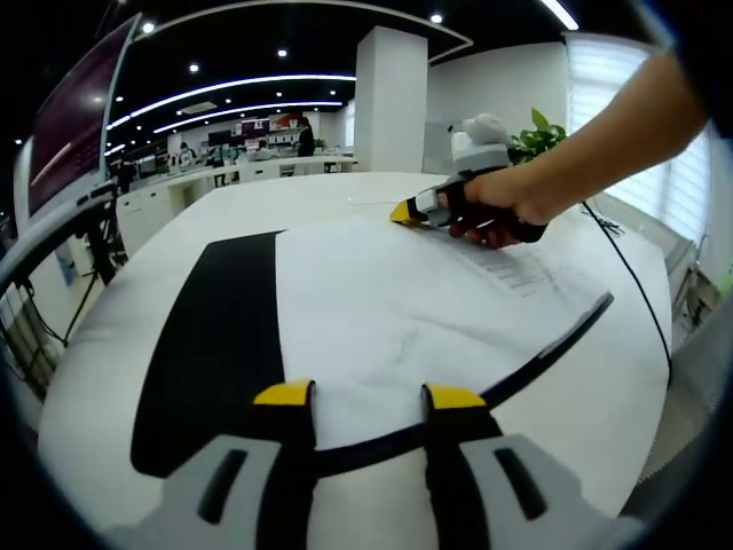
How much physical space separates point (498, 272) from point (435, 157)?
3635mm

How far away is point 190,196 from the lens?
221.0cm

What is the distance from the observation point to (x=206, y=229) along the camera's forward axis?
1.169 ft

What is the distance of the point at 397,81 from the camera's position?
2170 millimetres

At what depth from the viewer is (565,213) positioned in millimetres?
688

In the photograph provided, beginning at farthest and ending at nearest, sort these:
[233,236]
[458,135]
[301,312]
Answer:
[233,236] > [458,135] > [301,312]

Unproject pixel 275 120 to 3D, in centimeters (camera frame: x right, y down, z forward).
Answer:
(-275.7, -451.1, 563.8)

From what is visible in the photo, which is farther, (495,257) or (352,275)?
(495,257)

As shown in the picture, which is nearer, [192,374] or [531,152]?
[192,374]

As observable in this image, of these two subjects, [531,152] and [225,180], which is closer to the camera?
[531,152]

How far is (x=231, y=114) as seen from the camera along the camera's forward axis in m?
4.93

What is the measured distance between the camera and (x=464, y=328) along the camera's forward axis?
15.6cm

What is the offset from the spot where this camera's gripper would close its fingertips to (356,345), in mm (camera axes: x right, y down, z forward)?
(-11, -14, 31)

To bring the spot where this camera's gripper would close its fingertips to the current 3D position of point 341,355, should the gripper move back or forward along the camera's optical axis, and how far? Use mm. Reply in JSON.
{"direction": "forward", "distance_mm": 24}

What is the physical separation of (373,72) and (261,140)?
292.3 centimetres

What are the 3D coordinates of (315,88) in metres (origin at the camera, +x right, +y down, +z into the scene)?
(-1.500, -5.172, 5.122)

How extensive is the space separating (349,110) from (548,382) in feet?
23.87

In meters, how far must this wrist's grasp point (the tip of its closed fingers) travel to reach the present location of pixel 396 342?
0.04

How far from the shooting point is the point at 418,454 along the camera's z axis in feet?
0.29

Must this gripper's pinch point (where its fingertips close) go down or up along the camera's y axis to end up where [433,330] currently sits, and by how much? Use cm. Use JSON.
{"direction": "up", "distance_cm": 2.1}

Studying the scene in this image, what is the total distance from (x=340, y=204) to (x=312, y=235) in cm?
18.5

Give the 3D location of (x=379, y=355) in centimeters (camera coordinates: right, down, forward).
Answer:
(0.6, 4.9, 13.9)

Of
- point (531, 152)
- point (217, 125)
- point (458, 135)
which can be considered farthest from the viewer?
point (217, 125)

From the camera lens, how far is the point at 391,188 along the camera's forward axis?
2.185ft

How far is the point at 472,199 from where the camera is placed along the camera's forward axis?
0.795ft

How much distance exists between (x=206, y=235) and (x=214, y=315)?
0.781 feet

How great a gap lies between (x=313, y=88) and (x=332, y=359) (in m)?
7.38
